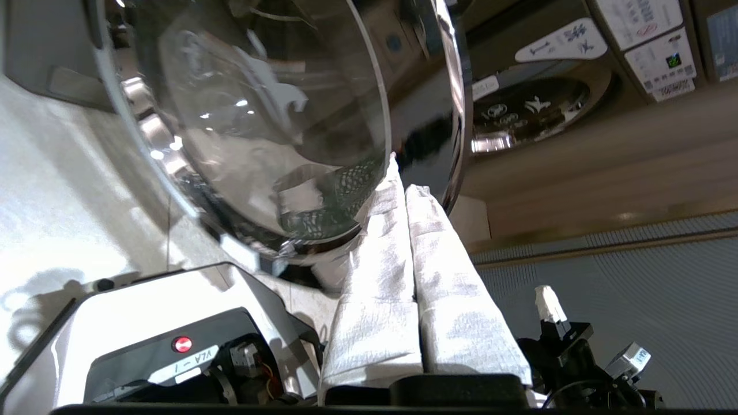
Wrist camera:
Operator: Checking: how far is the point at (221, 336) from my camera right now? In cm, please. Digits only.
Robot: 67.6
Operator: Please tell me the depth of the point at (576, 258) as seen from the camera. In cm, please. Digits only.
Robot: 119.9
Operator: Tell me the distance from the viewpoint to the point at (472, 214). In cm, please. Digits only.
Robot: 190.3
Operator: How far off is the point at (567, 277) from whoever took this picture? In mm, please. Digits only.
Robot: 1210
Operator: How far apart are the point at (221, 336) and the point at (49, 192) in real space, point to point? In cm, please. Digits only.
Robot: 49.0
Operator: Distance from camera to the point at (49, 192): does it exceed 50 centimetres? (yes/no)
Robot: yes
